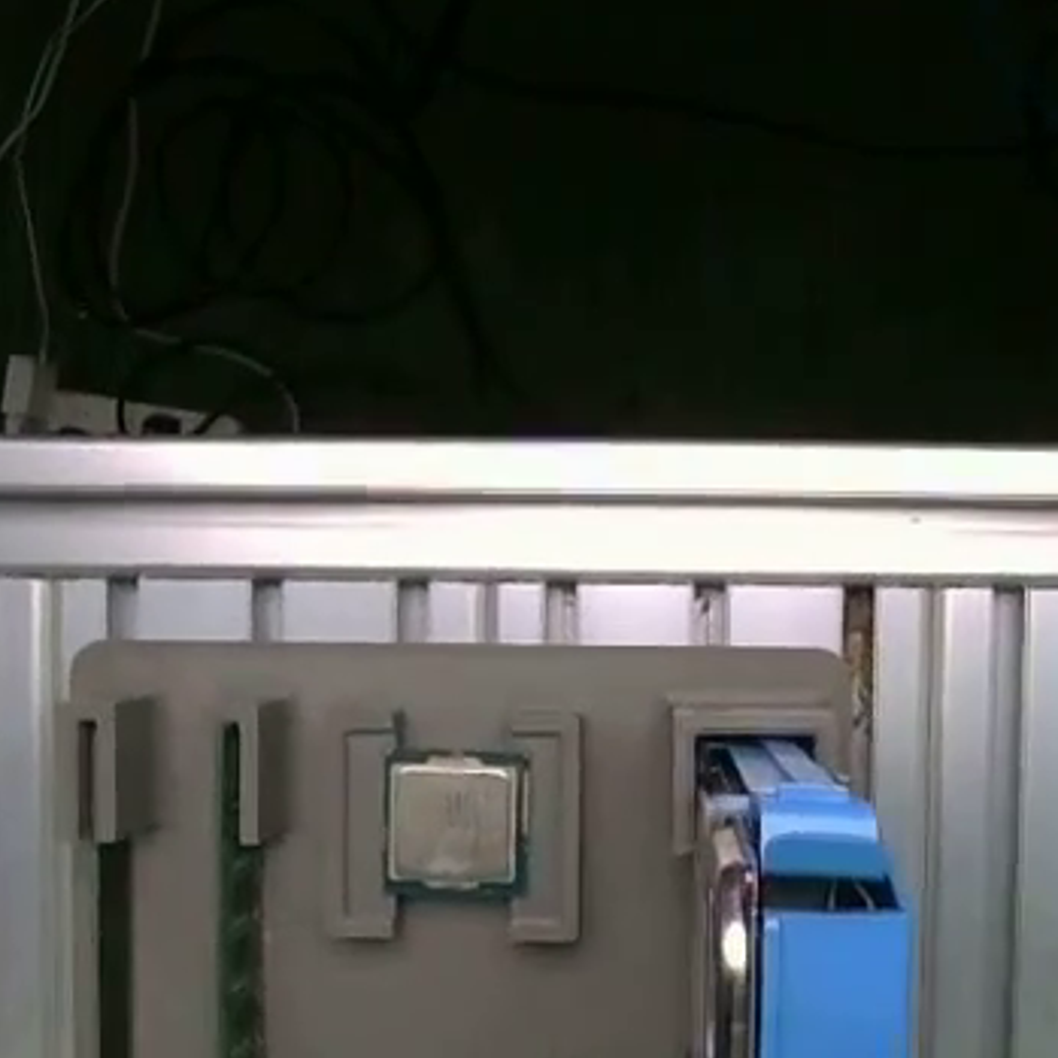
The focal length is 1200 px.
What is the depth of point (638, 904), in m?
0.316
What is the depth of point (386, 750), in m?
0.307
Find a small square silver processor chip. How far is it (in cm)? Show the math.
Location: (453, 804)
Edges: (456, 756), (456, 889)
Apparent size = 889 − 756 = 133 px
Physical size ≈ 3.4 cm
Distance = focal length × physical size ÷ apparent size = 1200 × 3.4 ÷ 133 = 30.7 cm
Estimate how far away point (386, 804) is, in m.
0.307
